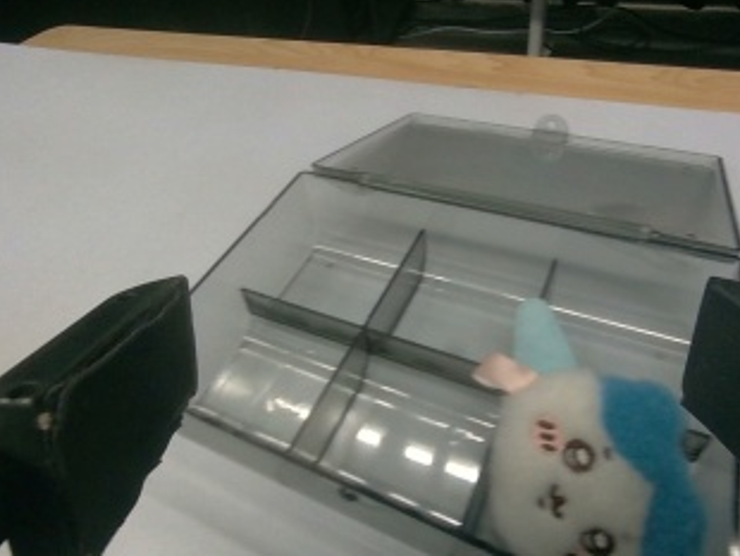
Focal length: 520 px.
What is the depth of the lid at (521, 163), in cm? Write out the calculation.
Actual size: about 19.8 cm
Edges: (375, 133), (729, 206)
Apparent size = sqrt((729 - 375)^2 + (206 - 133)^2) = 361 px
Distance from the camera = focal length * actual size / apparent size = 520 * 19.8 / 361 = 28.5 cm
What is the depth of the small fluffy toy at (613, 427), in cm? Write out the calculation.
Actual size: about 4.9 cm
Edges: (496, 439), (681, 421)
Apparent size = sqrt((681 - 496)^2 + (439 - 421)^2) = 186 px
Distance from the camera = focal length * actual size / apparent size = 520 * 4.9 / 186 = 13.7 cm
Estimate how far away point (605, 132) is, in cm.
31.5
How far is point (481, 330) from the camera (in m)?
0.222
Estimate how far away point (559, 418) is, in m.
0.143
